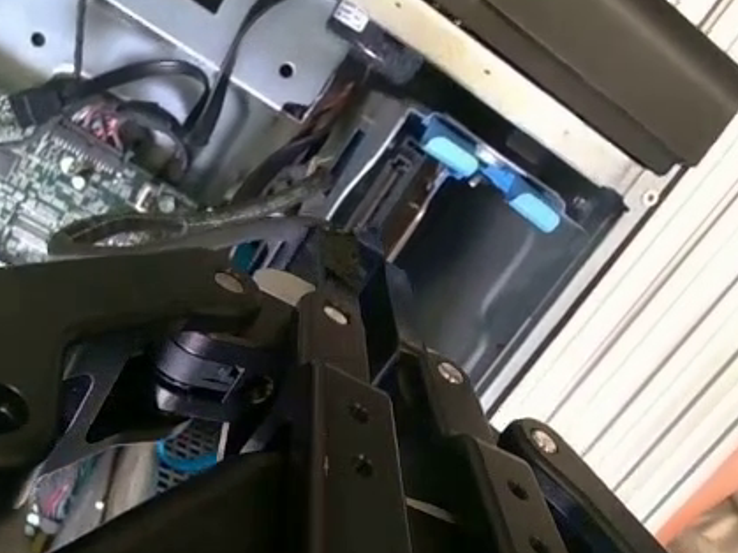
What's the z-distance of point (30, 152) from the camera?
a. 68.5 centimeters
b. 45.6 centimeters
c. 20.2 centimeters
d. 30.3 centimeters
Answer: d
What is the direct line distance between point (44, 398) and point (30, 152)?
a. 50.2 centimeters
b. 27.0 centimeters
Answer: b
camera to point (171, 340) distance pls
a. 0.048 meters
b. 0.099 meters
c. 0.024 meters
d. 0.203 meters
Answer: b
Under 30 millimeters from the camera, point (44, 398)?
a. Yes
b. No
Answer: b
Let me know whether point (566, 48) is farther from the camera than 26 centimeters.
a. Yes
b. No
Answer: b
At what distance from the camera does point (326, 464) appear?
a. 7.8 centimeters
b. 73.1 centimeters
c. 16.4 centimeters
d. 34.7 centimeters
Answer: a
